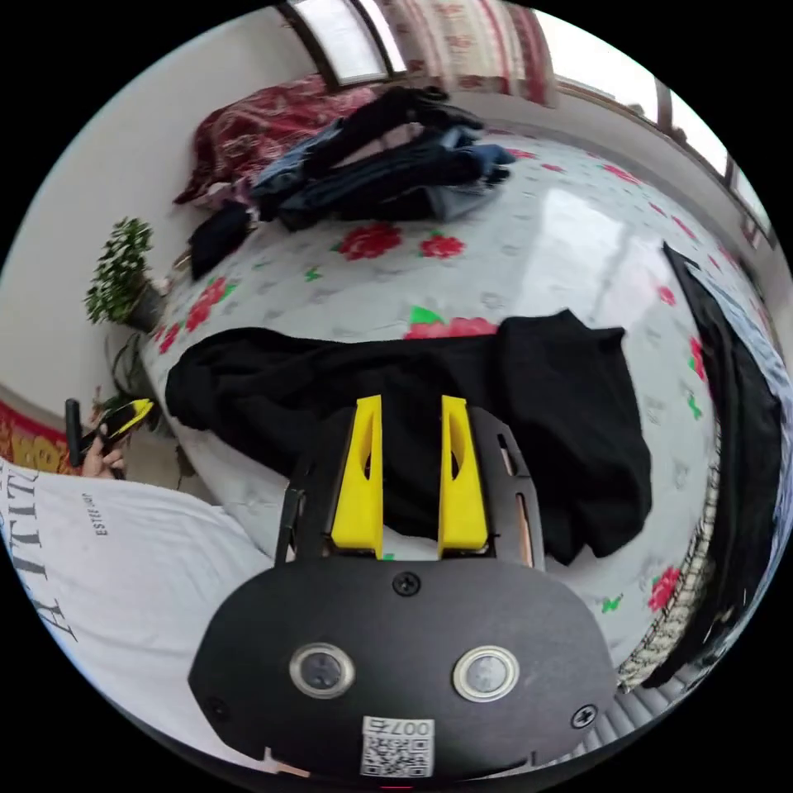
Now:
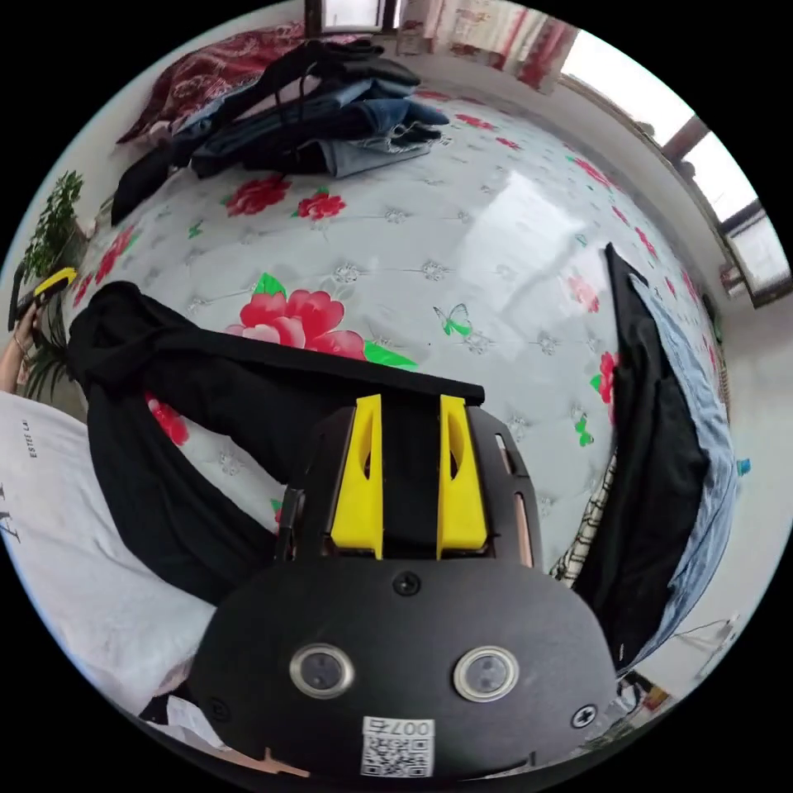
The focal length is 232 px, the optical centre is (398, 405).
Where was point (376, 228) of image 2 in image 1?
[499, 261]
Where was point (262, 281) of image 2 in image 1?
[415, 313]
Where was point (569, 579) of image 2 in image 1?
[706, 545]
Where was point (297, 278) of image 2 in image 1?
[451, 308]
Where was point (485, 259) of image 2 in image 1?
[589, 277]
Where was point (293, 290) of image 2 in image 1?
[451, 318]
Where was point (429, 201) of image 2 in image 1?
[527, 234]
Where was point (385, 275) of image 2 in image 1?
[525, 299]
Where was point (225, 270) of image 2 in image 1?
[369, 305]
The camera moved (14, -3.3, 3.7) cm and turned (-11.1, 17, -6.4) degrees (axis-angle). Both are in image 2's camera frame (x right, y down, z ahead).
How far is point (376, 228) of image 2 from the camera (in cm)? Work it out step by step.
In image 1: (499, 261)
Lens distortion: too large to triangulate
Depth by eye ≈ 28.8 cm
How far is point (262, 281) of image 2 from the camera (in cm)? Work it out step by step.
In image 1: (415, 313)
Lens distortion: too large to triangulate
Depth by eye ≈ 26.3 cm
